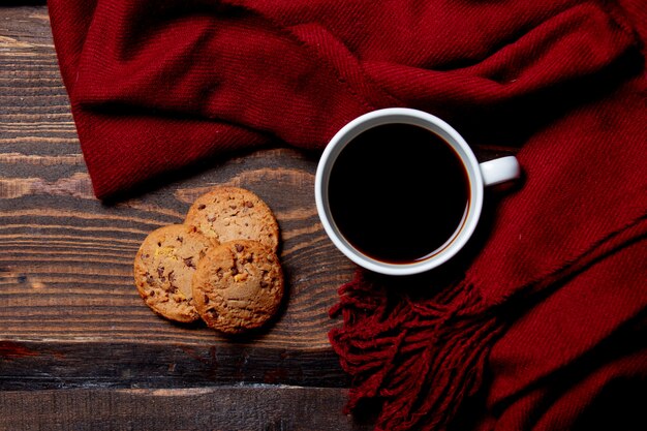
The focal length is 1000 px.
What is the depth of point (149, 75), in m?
0.576
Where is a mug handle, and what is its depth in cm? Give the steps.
Position in the image: (499, 171)
Opposite edges: (482, 175), (519, 165)
Size in pixels = √((519 − 482)² + (175 − 165)²) = 38 px
Actual size ≈ 2.1 cm
Distance = focal length × actual size ÷ size in pixels = 1000 × 2.1 ÷ 38 = 55.3 cm
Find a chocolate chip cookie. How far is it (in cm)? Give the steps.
Position in the image: (170, 270)
Opposite edges: (166, 317), (174, 224)
Size in pixels = √((174 − 166)² + (317 − 224)²) = 93 px
Actual size ≈ 5.4 cm
Distance = focal length × actual size ÷ size in pixels = 1000 × 5.4 ÷ 93 = 58.1 cm
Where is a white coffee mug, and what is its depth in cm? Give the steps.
Position in the image: (465, 157)
Opposite edges: (314, 194), (519, 174)
Size in pixels = √((519 − 314)² + (194 − 174)²) = 206 px
Actual size ≈ 11.1 cm
Distance = focal length × actual size ÷ size in pixels = 1000 × 11.1 ÷ 206 = 53.9 cm
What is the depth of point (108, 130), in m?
0.585
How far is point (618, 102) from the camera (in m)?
0.571
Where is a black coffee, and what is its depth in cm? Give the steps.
Position in the image: (398, 192)
Opposite edges: (331, 173), (465, 213)
Size in pixels = √((465 − 331)² + (213 − 173)²) = 140 px
Actual size ≈ 7.8 cm
Distance = focal length × actual size ÷ size in pixels = 1000 × 7.8 ÷ 140 = 55.7 cm
